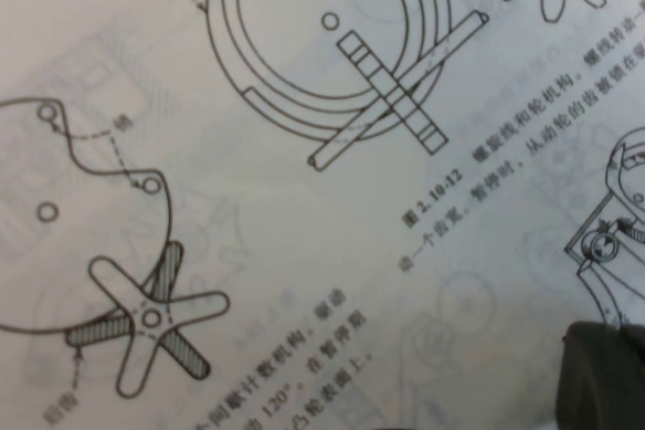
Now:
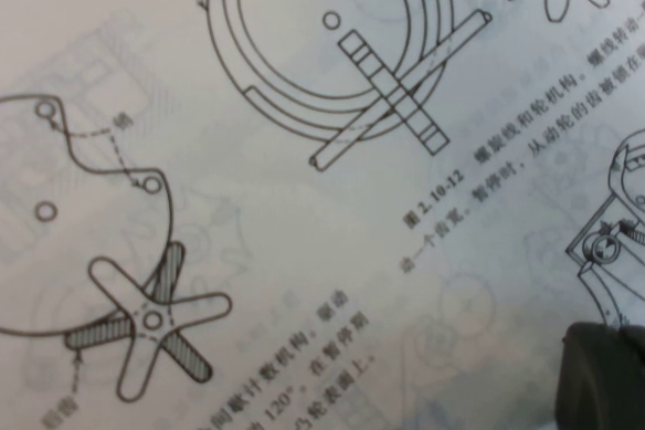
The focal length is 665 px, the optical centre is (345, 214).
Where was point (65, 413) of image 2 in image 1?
[66, 409]
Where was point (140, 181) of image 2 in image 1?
[140, 182]
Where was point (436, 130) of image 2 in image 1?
[435, 130]
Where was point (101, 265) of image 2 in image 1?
[100, 265]
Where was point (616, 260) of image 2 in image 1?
[615, 258]
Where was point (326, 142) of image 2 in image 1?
[325, 141]
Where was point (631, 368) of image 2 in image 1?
on the gripper
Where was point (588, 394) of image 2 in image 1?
on the gripper
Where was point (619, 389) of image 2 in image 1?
on the gripper
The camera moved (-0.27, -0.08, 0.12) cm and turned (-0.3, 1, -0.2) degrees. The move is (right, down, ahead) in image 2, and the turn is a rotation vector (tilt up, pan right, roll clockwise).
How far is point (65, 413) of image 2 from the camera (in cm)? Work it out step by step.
Match in image 1: (66, 409)
Lens distortion: small
With the camera's turn undone = (66, 409) rotated by (0.3, -1, 0.2) degrees = (52, 406)
Shift in x = 52 - 65 = -13 px
Pixels from centre = 52 - 345 = -293 px
Depth = (focal length * move right - pixels from centre * move ahead) / shift = (665 * (-0.27) - (-293) * 0.12) / (-13) = (-179.55 - (-35.16)) / (-13) = -144.39 / (-13) = 11.1 cm
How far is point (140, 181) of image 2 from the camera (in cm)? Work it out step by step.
Match in image 1: (140, 182)
Lens distortion: small
With the camera's turn undone = (140, 182) rotated by (0.3, -1, 0.2) degrees = (127, 178)
Shift in x = 127 - 140 = -13 px
Pixels from centre = 127 - 345 = -218 px
Depth = (focal length * move right - pixels from centre * move ahead) / shift = (665 * (-0.27) - (-218) * 0.12) / (-13) = (-179.55 - (-26.16)) / (-13) = -153.39 / (-13) = 11.8 cm
